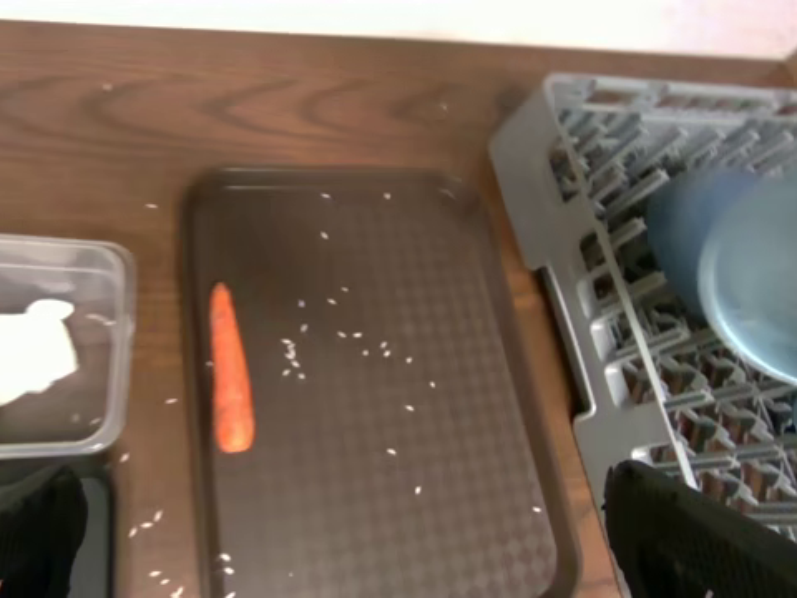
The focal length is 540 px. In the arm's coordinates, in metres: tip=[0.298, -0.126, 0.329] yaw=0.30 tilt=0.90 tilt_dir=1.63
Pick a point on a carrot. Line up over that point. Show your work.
Carrot: pixel (233, 399)
Going straight down, the gripper lands at: (212, 521)
Error right in the picture ≈ 0.005 m
Error up in the picture ≈ 0.082 m
Picture right, in the arm's axes = (cos(yaw), sin(yaw)) = (cos(0.30), sin(0.30)) = (0.955, 0.296)
Picture up, in the arm's axes = (-sin(yaw), cos(yaw)) = (-0.296, 0.955)
Move = error right × picture right + error up × picture up = 0.005 × (0.955, 0.296) + 0.082 × (-0.296, 0.955) = (-0.019, 0.080) m
New position = tip + move = (0.298, -0.126) + (-0.019, 0.080) = (0.279, -0.046) m
Length of the move = √((-0.019)² + 0.080²) = 0.082 m
Lined up before moving (within 0.02 m)? 0.082 ≥ 0.02, so no
